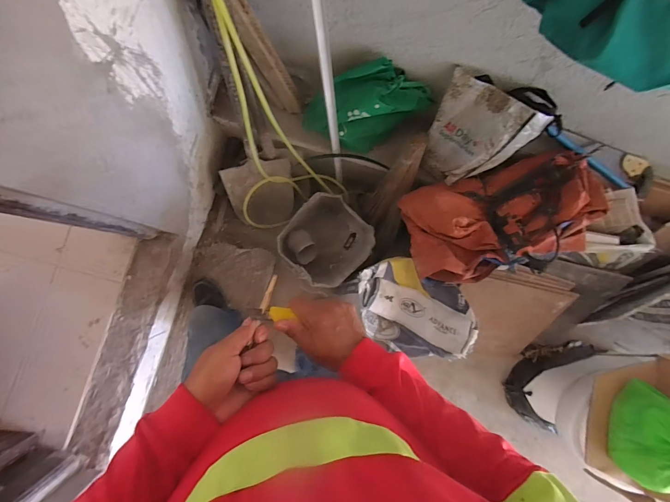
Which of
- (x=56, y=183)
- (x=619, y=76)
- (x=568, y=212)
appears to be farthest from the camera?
(x=568, y=212)

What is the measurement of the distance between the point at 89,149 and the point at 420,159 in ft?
2.826

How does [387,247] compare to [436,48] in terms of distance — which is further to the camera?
[387,247]

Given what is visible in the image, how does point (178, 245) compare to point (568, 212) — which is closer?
point (568, 212)

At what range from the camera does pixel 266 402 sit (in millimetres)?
372

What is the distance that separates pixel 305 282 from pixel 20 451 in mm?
940

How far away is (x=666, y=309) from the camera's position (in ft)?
4.706

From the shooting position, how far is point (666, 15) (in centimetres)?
37.5

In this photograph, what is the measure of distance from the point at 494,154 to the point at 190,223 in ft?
3.367

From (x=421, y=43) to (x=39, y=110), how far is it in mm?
830

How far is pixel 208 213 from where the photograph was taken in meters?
1.324

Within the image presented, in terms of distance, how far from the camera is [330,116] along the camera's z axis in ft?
2.949

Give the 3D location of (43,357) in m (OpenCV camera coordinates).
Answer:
(-0.919, 0.335, 1.049)

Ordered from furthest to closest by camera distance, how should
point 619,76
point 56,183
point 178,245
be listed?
1. point 178,245
2. point 56,183
3. point 619,76

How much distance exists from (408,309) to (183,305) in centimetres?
82.8

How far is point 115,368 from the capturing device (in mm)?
1073

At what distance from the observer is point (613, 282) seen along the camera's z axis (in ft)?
3.883

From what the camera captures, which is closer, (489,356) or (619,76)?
(619,76)

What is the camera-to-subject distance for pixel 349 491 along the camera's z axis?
8.76 inches

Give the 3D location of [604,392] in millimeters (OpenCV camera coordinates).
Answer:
(828, 434, 1023)

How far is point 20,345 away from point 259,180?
920 mm

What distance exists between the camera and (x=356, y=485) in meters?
0.228

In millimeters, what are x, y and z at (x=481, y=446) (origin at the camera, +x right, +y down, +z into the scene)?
(153, 205, 348)
